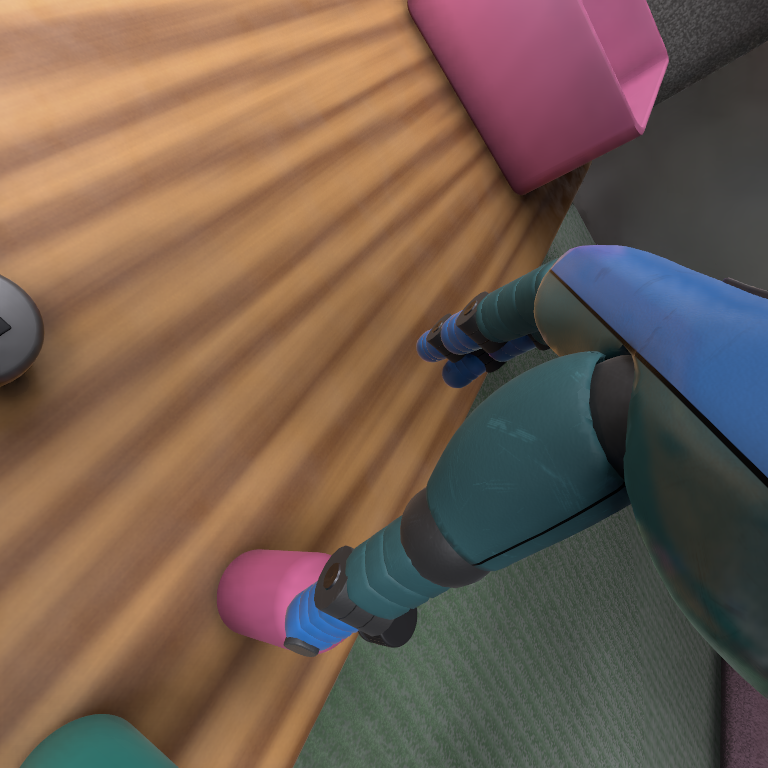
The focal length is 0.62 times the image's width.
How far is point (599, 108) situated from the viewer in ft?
1.78

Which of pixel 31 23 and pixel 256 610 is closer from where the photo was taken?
pixel 256 610

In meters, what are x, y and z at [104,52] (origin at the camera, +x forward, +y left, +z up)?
(0.311, 0.177, 0.210)

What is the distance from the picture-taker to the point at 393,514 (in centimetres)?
39.0

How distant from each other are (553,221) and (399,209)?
0.34m

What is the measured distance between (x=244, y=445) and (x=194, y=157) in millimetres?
201

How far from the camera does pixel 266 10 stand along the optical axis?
0.42 meters

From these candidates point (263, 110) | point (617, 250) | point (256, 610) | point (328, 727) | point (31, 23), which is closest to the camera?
point (617, 250)

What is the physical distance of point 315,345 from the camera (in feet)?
1.23

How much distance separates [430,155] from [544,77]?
0.16m

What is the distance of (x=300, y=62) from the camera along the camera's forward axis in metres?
0.43

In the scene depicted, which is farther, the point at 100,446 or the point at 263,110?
the point at 263,110

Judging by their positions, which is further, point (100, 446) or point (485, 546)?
point (100, 446)

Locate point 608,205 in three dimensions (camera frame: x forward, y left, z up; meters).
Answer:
(1.341, -0.614, 0.488)

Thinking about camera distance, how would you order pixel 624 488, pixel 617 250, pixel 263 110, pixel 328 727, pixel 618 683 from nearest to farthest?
pixel 624 488 → pixel 617 250 → pixel 263 110 → pixel 328 727 → pixel 618 683

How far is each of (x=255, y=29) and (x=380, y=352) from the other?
0.931 feet

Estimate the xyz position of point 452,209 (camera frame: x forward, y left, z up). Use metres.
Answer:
(0.545, -0.076, 0.194)

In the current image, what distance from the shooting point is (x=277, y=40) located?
1.369ft

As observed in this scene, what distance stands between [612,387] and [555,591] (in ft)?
2.71

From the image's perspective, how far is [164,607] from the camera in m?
0.27

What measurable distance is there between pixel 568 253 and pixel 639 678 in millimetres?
1077

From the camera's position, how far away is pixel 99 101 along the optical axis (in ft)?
0.99

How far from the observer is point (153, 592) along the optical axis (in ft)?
0.86
